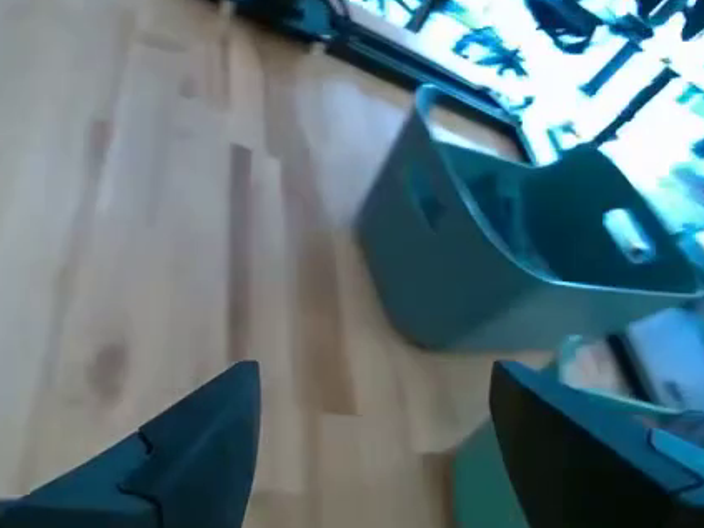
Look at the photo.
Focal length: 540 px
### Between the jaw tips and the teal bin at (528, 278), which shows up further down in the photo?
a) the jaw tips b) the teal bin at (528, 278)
a

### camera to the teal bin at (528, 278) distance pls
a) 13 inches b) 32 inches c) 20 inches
a

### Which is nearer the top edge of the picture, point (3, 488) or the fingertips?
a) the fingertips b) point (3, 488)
a

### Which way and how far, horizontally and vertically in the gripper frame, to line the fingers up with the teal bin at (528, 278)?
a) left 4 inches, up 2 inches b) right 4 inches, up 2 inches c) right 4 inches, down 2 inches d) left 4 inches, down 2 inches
c

